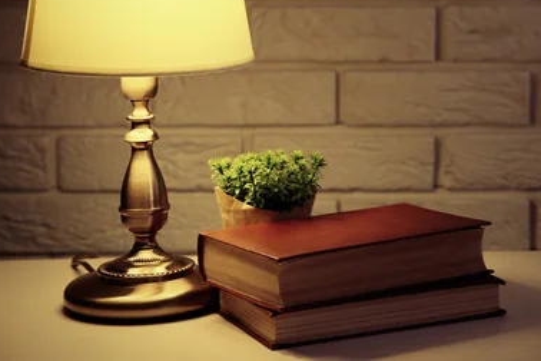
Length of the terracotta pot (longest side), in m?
0.1 metres.
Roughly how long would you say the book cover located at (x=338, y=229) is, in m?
0.3 metres.
